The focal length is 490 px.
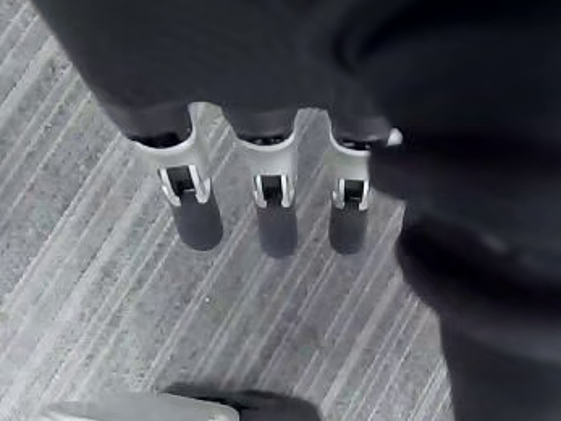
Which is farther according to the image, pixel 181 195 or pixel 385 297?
pixel 385 297

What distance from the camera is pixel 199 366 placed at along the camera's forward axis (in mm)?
572

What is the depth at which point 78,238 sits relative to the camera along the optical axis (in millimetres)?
595

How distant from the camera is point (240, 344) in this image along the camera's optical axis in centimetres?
57.5

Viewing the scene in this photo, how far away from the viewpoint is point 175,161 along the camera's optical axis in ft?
0.528

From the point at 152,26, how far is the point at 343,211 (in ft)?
0.469

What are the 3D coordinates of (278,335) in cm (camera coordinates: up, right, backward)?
(-14.8, -0.2, -57.6)

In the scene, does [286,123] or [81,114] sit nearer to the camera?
[286,123]

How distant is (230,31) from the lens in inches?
2.63

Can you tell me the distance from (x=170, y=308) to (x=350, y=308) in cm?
20.6

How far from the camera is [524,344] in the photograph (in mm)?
55

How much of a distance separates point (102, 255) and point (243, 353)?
0.189 m

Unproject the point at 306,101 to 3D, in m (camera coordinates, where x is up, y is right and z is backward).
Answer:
(0.017, 0.004, -0.079)

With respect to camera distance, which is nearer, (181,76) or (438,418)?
(181,76)

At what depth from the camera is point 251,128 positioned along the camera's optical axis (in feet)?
0.537

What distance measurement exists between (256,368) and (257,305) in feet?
0.243

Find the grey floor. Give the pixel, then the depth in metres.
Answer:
(8, 287), 0.590 metres

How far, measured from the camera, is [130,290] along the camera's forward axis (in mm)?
587
